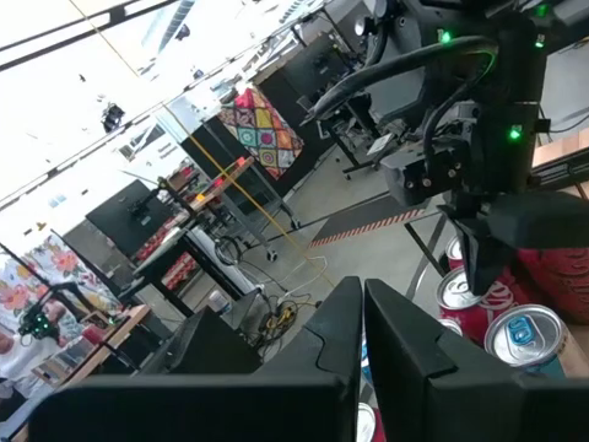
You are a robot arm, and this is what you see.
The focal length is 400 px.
The spot at (x=502, y=177) is at a depth of 0.27m.
Comparing how far the spot at (x=325, y=271) and the spot at (x=446, y=346) are from the camera, the nearer is the spot at (x=446, y=346).
The camera's distance to the spot at (x=287, y=251) comes out to 4.22m.
The spot at (x=14, y=146) lies at roughly 3.98m from the camera.
The camera is separated from the spot at (x=345, y=249) by 3.31m.
The camera's distance to the spot at (x=422, y=415) comes out to 0.06m.
The actual distance between the spot at (x=502, y=177) and the spot at (x=287, y=251) is close to 3.97m.
As the crow flies, the spot at (x=345, y=249) to the spot at (x=446, y=346) is 3.27m.
